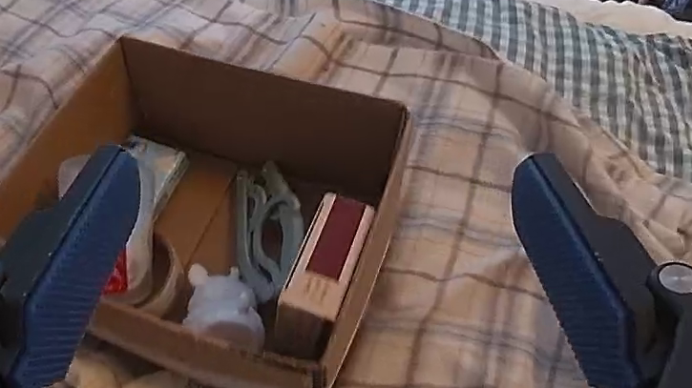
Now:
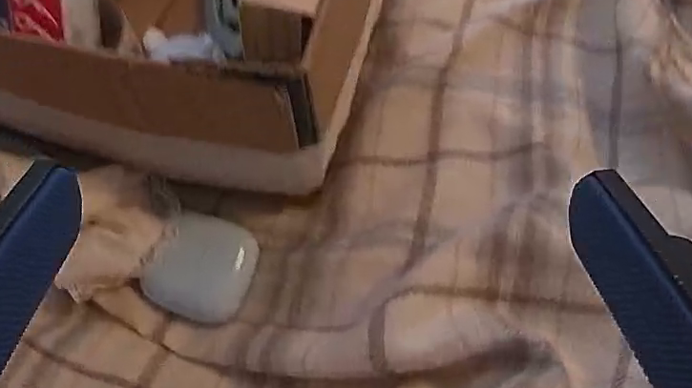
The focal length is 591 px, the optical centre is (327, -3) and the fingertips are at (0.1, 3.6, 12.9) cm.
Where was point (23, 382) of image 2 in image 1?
out of view
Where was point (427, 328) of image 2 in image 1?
out of view
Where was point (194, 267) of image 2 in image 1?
out of view
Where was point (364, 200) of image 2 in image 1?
out of view
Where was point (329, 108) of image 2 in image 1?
[336, 365]
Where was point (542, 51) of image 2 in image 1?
[507, 303]
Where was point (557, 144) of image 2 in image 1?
out of view
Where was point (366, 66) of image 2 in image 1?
[363, 310]
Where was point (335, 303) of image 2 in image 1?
out of view
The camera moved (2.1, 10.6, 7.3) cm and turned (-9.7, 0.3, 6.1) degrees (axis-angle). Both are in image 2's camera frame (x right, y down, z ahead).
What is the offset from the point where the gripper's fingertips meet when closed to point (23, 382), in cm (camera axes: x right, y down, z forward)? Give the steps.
In image 1: out of view, so can't triangulate
Estimated depth ~ 18.6 cm
Right of the camera ~ -13.0 cm
Down from the camera ~ 16.4 cm
Offset = (right, down, depth) - fingertips = (-13.0, 16.4, 18.6) - (0.1, 3.6, 12.9) = (-13.1, 12.8, 5.7) cm
Would the fingertips close on that exact spot? no
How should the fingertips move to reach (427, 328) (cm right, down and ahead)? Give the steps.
In image 1: out of view, so can't triangulate
Estimated depth ~ 18.9 cm
Right of the camera ~ 3.6 cm
Down from the camera ~ 12.1 cm
Offset = (right, down, depth) - fingertips = (3.6, 12.1, 18.9) - (0.1, 3.6, 12.9) = (3.5, 8.5, 6.0) cm
Would the fingertips close on that exact spot? no
